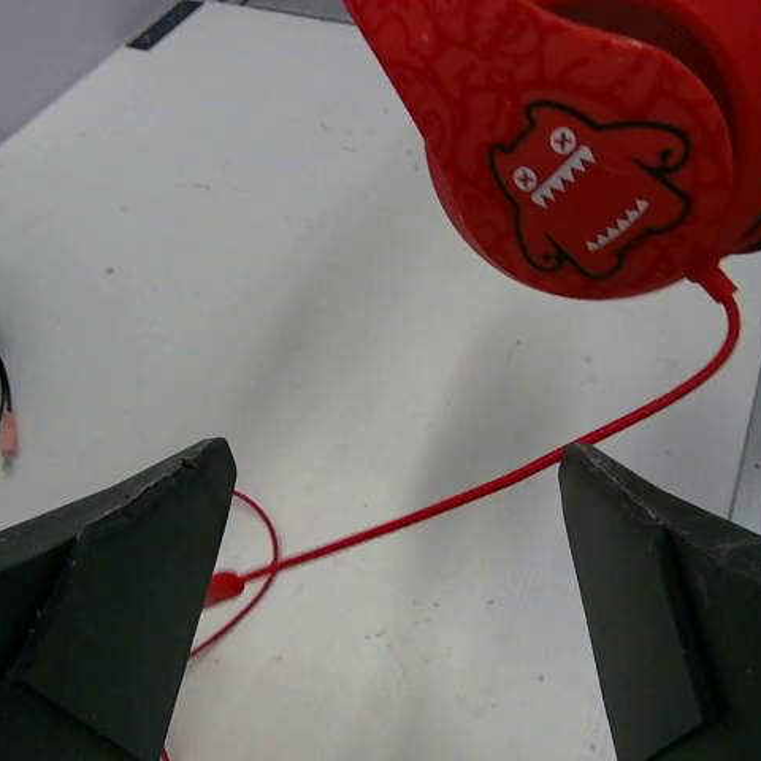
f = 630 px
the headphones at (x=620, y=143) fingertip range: 9 centimeters
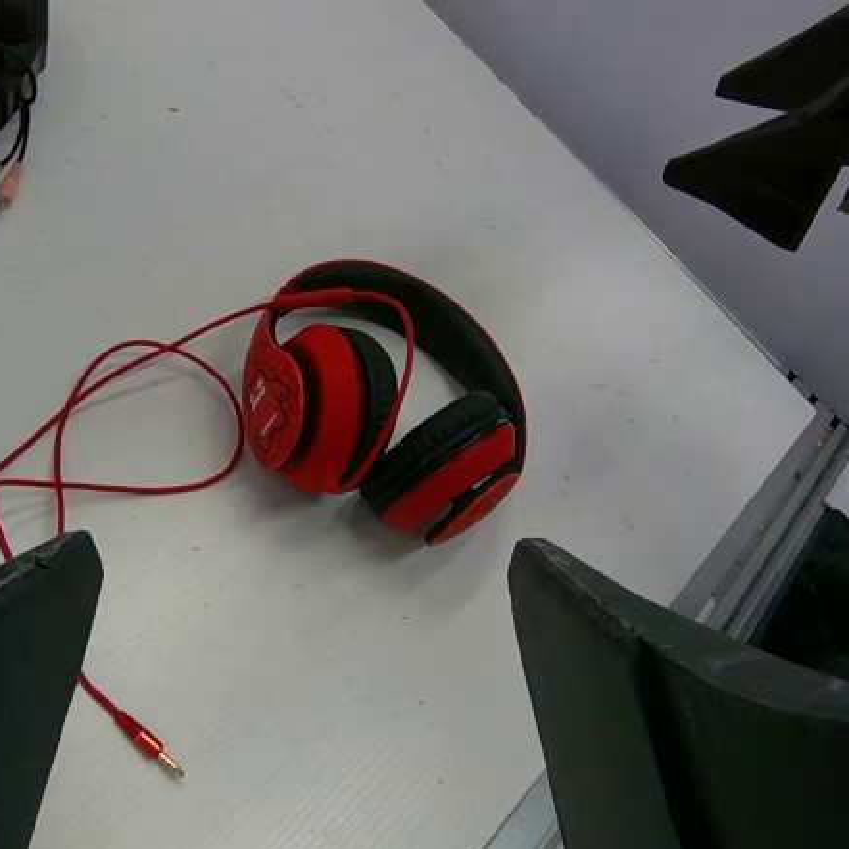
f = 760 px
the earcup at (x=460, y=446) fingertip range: 23 centimeters
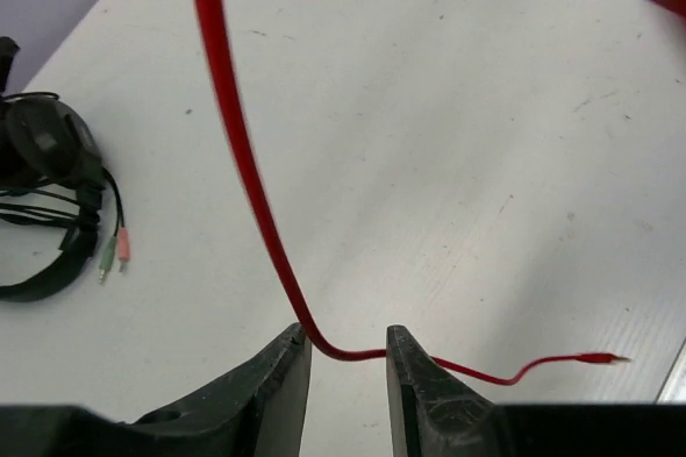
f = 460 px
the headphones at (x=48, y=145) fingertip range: 40 centimeters
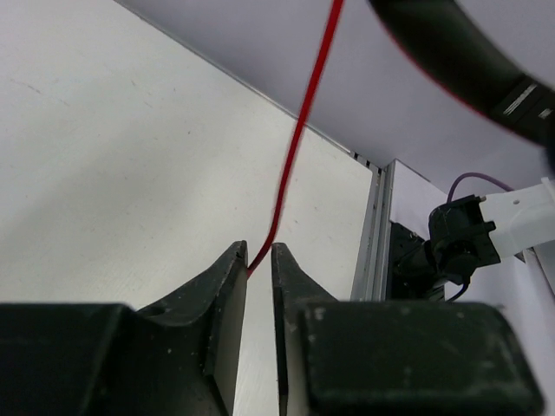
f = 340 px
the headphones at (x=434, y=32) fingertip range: 15 centimeters
